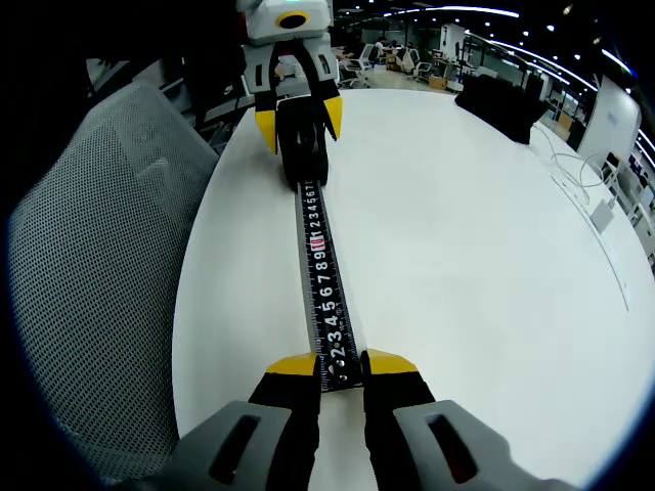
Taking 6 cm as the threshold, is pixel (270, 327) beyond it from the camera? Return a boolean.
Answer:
true
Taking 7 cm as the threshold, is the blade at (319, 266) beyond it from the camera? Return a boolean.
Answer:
true
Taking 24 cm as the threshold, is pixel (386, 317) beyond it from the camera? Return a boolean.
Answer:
false
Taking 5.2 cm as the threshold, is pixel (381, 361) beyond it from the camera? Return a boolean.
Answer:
true
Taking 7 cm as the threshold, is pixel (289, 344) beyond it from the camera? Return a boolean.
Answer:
true
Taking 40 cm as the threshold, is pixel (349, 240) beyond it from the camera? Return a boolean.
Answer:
false
